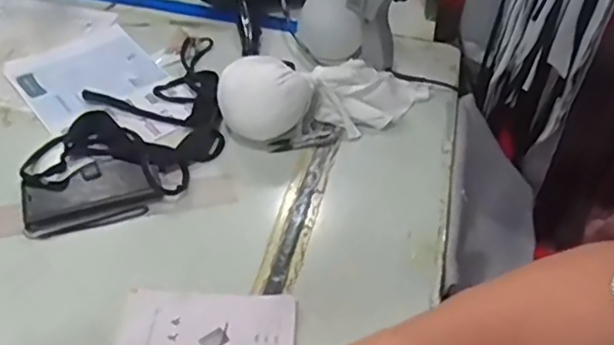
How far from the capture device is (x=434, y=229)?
0.76 metres

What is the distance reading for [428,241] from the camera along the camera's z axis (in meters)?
0.74

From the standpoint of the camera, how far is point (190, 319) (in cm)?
65.6

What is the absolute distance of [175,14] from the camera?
1.08 metres

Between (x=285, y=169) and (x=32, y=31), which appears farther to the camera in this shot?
(x=32, y=31)

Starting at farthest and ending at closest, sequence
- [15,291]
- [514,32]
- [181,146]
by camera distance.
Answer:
[514,32] → [181,146] → [15,291]

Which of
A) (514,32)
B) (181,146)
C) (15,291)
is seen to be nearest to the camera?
(15,291)

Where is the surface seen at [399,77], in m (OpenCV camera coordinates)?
(0.151, -0.156, 0.980)

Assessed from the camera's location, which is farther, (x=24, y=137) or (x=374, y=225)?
(x=24, y=137)

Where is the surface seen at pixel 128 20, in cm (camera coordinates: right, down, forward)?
(-32.1, -27.5, 108.1)

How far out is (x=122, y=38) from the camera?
3.392 feet

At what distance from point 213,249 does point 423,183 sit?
30.1cm

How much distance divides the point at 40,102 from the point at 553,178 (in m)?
1.37

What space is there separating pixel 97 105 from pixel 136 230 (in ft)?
0.79

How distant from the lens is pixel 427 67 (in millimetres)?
1004

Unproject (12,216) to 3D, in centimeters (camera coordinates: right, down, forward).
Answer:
(-37.5, 5.6, 76.6)

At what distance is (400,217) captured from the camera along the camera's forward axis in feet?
2.50

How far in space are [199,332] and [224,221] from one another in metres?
0.16

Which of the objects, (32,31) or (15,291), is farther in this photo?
(32,31)

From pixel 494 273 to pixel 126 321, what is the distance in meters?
0.50

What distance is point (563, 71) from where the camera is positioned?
926 millimetres

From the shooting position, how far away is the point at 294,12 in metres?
1.06

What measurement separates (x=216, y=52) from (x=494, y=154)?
0.49m
